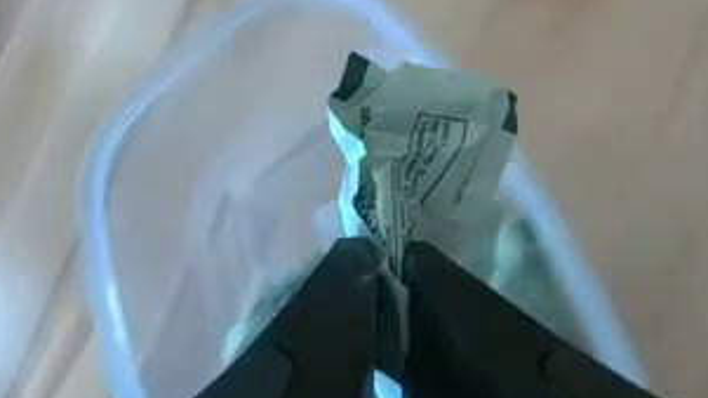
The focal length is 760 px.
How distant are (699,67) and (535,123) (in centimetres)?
3.8

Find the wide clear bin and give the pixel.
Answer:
[111,194]

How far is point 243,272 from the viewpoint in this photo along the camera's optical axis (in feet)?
0.70

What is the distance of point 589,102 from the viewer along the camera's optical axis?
18.0cm

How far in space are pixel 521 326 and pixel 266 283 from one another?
0.445 feet

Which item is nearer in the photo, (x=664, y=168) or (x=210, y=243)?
(x=664, y=168)

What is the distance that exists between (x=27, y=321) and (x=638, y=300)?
0.19 metres

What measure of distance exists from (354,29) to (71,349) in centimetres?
13.2

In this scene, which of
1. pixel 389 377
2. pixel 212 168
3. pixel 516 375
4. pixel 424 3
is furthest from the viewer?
pixel 212 168

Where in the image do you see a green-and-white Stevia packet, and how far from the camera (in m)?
(424, 147), 0.109 m

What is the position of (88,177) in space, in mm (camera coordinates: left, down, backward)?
(88, -7, -246)

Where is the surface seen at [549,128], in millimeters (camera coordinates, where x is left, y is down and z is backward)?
(-46, -17, -183)

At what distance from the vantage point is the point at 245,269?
0.21 m

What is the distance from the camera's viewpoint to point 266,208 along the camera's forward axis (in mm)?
214

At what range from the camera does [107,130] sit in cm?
24.5

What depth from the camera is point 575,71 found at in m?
0.18

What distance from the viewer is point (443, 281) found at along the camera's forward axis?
0.09 meters

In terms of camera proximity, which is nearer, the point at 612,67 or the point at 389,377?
the point at 389,377

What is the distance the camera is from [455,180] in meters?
0.11
